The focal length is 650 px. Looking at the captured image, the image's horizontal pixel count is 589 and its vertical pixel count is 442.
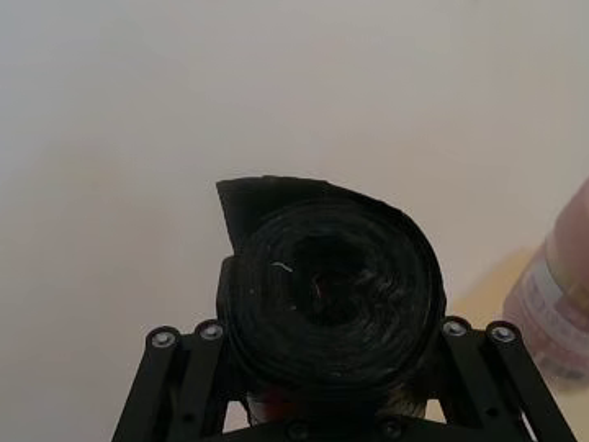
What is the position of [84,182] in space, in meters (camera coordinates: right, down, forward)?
(-0.080, -0.015, 0.248)

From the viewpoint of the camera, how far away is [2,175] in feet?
0.734

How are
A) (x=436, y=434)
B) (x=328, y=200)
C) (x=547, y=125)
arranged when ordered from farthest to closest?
(x=547, y=125)
(x=328, y=200)
(x=436, y=434)

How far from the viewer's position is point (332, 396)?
13.2 centimetres

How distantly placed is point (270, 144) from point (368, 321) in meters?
0.186

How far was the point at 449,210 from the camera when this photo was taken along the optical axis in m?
0.445

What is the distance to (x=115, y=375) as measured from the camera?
28.7cm

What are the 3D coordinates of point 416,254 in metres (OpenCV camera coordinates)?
(0.028, 0.008, 0.147)

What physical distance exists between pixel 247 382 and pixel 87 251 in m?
0.138

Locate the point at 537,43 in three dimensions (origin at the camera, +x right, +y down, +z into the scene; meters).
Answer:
(0.172, -0.126, 0.450)

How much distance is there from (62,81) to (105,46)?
0.021 m

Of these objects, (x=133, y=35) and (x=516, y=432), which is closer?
(x=516, y=432)

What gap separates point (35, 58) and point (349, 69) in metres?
0.164

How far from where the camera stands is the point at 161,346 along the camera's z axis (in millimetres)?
152

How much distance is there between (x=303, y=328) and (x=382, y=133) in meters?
0.245

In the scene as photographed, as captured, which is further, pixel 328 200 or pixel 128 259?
pixel 128 259

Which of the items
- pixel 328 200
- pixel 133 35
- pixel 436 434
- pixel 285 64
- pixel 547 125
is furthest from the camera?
pixel 547 125

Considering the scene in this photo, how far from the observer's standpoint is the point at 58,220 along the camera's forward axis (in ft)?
0.800

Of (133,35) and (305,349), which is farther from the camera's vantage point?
(133,35)

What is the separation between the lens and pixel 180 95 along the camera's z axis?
10.60 inches

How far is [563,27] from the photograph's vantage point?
1.534 ft

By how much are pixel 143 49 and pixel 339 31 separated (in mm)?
111

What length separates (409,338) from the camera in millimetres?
137
